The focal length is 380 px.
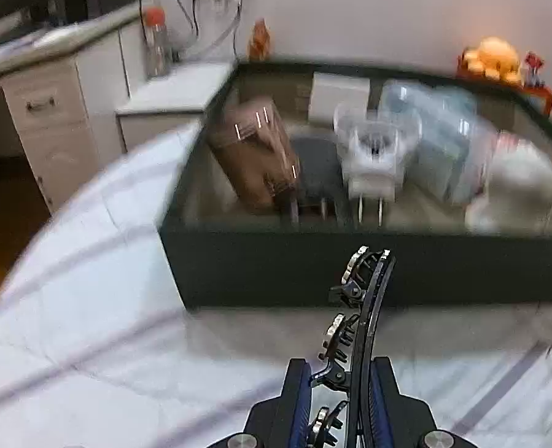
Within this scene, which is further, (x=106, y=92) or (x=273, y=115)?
(x=106, y=92)

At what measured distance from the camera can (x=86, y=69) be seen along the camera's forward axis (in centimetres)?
89.1

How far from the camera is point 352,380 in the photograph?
0.106m

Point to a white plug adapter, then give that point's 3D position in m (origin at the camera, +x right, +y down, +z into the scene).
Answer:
(374, 158), at (0.059, -0.041, 0.225)

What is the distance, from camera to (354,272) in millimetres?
131

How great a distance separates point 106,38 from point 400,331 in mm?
1144

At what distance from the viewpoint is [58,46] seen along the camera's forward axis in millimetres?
787

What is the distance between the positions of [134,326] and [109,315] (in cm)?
1.7

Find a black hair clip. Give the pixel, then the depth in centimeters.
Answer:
[356,336], 11.4 centimeters

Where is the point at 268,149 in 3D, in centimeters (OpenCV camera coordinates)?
(-0.5, -4.3, 21.6)

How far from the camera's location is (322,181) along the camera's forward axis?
0.798 ft

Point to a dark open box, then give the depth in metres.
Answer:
(283, 260), 0.161 metres

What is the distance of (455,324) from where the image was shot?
0.174 meters

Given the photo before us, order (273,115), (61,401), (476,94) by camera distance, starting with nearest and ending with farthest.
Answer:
1. (61,401)
2. (273,115)
3. (476,94)

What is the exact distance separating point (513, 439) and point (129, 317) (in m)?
0.196

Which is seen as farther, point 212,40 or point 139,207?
point 212,40

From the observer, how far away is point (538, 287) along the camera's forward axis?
167mm

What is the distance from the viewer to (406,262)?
6.22 inches

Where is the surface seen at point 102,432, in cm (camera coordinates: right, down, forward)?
(-8.0, 8.7, 13.6)

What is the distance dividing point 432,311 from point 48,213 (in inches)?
64.20

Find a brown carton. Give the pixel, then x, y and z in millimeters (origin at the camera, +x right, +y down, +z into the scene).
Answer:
[253,151], at (-13, -41, 213)
